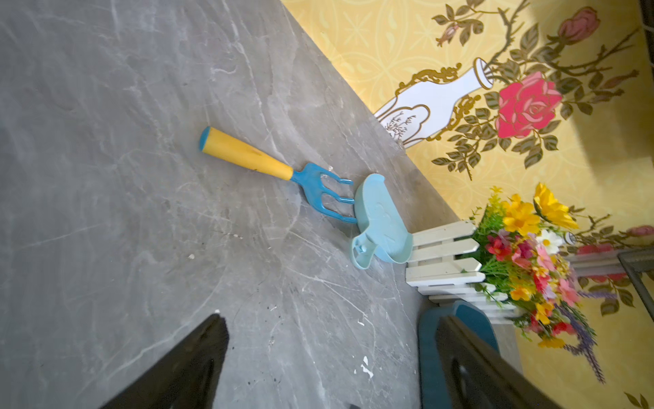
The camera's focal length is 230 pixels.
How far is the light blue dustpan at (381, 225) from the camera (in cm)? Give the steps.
Real size ≈ 15.0 cm
Edge pixels: (381, 175), (381, 259)
Size in pixels = 259 - 175 = 84 px
Distance = focal length · real size / size in pixels = 230 · 15.0 / 84 = 41.1 cm
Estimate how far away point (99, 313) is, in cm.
15.4
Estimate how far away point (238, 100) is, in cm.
28.5
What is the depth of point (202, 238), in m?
0.209
